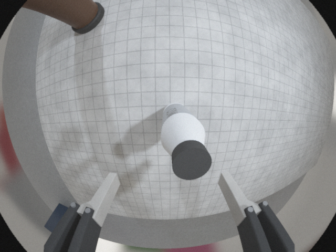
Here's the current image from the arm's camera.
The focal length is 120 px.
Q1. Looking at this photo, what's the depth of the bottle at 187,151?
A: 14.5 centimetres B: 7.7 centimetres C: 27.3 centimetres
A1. B

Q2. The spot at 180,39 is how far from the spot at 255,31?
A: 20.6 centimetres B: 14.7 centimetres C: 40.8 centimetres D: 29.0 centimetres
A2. A

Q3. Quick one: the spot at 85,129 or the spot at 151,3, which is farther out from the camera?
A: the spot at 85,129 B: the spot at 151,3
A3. A

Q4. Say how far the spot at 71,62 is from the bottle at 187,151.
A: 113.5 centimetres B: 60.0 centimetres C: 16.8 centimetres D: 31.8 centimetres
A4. D

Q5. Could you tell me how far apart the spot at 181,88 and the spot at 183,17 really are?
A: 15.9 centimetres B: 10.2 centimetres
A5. A

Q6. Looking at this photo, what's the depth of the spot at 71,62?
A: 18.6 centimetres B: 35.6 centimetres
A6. A

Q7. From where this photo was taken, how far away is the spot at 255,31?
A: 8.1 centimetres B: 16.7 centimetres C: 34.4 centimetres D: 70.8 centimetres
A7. B

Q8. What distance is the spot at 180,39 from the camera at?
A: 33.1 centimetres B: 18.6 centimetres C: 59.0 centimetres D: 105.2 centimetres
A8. B

